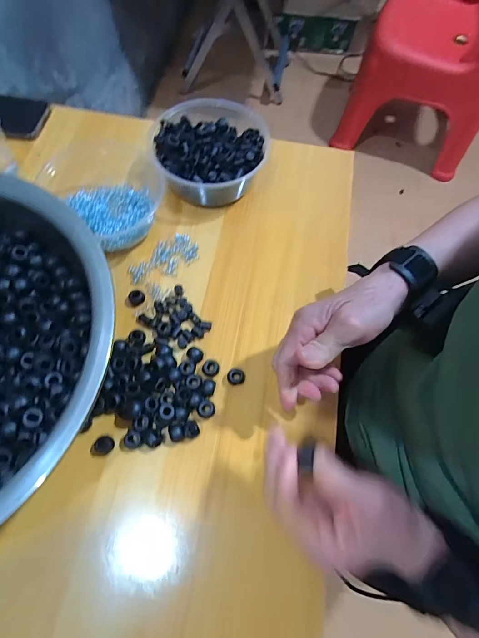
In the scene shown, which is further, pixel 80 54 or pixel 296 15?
pixel 296 15

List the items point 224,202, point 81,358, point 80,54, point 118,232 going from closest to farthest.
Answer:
point 81,358 → point 118,232 → point 224,202 → point 80,54

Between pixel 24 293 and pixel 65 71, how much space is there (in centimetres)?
73.5

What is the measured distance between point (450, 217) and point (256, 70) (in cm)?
123.5

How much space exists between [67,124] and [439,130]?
1.20 meters

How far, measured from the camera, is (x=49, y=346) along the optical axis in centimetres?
33.4

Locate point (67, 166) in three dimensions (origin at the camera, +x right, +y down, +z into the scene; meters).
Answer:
(-0.223, -0.198, 0.464)

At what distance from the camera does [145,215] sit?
41.2 centimetres

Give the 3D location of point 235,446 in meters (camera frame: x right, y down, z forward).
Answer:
(-0.004, 0.122, 0.341)

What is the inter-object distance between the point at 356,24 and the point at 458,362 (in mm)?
1521

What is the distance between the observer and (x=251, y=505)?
33.3 cm

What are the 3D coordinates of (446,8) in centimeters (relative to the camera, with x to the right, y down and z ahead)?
(59.7, -89.6, 103.1)

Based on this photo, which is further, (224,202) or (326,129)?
(326,129)

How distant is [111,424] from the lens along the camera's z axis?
345mm

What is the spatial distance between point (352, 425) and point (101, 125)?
1.739 feet

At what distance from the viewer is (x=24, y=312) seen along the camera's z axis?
1.110ft

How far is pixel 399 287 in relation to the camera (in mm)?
291

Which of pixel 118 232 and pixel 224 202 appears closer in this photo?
pixel 118 232

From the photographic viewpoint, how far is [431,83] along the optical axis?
3.043 feet

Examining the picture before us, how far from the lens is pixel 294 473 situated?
246 mm

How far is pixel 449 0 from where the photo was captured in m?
1.02

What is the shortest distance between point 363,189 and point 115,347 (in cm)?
107.4

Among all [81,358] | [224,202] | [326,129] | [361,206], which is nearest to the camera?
[81,358]
